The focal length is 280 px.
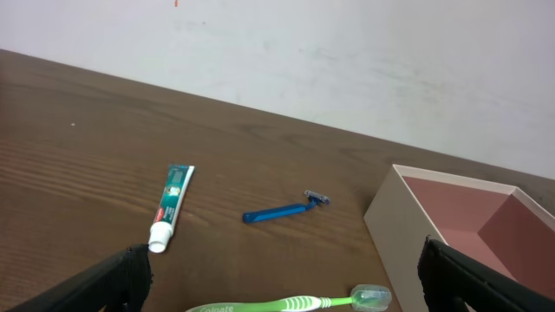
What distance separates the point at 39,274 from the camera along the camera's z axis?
0.227m

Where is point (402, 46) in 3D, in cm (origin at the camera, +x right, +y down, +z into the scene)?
(23.7, -21.3, 53.9)

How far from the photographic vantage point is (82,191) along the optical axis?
1.016ft

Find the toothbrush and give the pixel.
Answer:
(295, 304)

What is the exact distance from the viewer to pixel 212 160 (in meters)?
0.417

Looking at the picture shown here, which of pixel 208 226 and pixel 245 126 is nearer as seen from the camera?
pixel 208 226

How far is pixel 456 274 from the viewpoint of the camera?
0.076 metres

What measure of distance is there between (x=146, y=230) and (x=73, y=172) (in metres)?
0.129

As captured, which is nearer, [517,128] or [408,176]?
[408,176]

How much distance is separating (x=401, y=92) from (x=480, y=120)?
202 millimetres

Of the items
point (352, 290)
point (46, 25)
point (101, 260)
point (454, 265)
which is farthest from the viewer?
point (46, 25)

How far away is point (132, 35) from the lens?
21.10 inches

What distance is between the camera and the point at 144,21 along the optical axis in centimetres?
52.2

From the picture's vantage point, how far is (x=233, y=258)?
0.937ft

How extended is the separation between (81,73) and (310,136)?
18.55 inches

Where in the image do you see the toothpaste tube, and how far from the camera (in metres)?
(170, 206), 0.295 metres

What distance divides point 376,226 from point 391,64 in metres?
0.357

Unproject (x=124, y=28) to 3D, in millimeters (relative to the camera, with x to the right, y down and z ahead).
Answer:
(-294, -245, 529)

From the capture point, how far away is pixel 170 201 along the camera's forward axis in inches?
11.88
